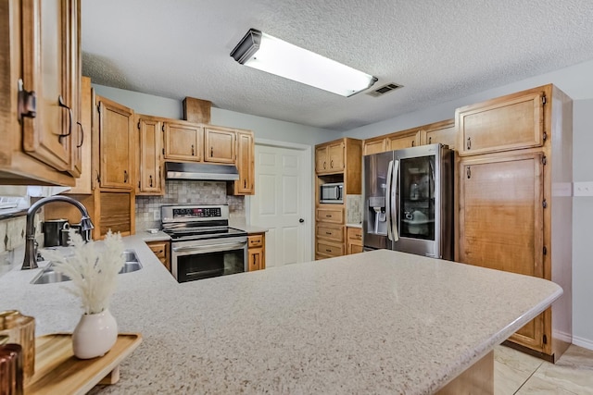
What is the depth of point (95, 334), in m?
0.547
